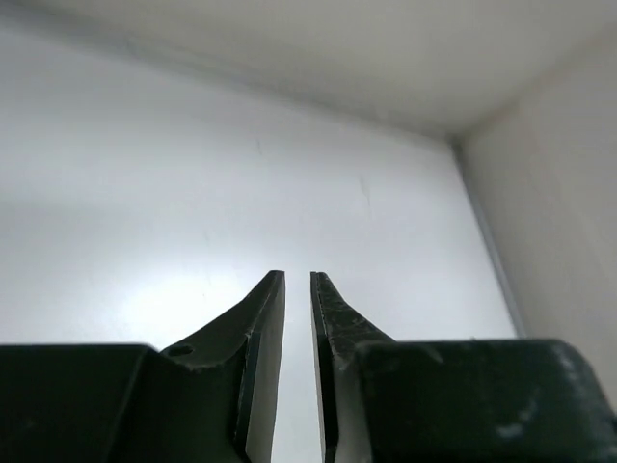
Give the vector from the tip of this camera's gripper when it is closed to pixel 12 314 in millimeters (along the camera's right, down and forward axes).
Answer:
(-214, 41, 125)

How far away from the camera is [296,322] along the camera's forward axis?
1.309 feet

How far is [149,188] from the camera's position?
14.51 inches

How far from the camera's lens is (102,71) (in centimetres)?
38.9

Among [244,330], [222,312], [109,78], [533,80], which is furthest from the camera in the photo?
[533,80]

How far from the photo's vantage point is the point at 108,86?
1.268ft

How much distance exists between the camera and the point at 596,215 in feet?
1.903

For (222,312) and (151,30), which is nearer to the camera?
(222,312)

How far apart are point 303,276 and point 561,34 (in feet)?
1.715

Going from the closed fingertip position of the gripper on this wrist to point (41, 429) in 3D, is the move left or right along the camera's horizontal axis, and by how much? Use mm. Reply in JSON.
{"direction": "left", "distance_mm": 16}

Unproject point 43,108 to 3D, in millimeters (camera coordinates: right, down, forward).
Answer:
(-246, -118, 343)

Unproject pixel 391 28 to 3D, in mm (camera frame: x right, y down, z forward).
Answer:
(106, -273, 491)

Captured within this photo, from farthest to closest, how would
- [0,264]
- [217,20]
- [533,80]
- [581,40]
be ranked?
[533,80] → [581,40] → [217,20] → [0,264]

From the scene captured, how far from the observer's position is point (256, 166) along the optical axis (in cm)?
45.1

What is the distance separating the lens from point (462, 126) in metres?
0.767

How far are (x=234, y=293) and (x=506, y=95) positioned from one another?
0.613 m

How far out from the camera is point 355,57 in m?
0.534

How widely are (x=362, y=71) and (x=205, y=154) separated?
0.291m

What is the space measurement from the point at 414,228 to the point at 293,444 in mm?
346

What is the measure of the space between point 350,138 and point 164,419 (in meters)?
0.557

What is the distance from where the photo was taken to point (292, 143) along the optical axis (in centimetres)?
49.9

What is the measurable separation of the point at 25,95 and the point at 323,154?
33.2 centimetres

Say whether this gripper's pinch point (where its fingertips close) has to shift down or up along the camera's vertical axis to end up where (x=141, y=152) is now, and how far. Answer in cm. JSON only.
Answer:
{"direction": "up", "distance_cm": 10.1}

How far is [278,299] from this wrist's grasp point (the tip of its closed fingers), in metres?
0.021

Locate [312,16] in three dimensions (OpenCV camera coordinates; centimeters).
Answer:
(0.2, -26.8, 45.6)

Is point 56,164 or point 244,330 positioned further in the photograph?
point 56,164

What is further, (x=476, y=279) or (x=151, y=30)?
(x=476, y=279)
